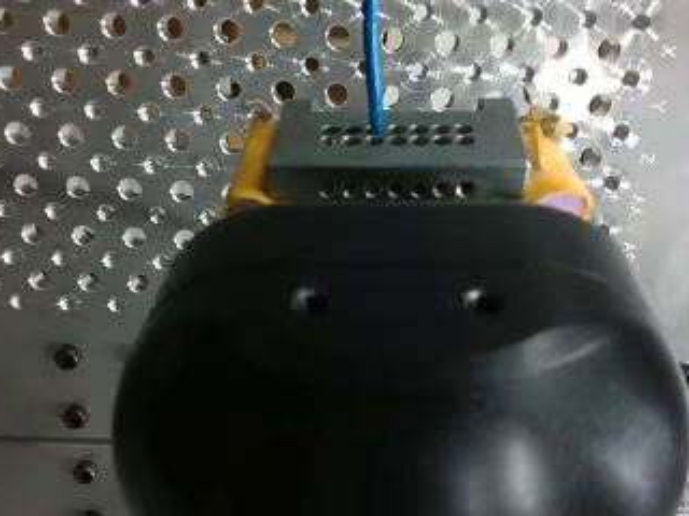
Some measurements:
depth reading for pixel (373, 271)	8 centimetres
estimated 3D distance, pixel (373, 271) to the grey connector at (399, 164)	4 centimetres
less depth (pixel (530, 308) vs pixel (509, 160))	pixel (530, 308)
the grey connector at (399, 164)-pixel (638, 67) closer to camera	the grey connector at (399, 164)
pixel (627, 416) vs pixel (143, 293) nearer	pixel (627, 416)
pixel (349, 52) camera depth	24 centimetres
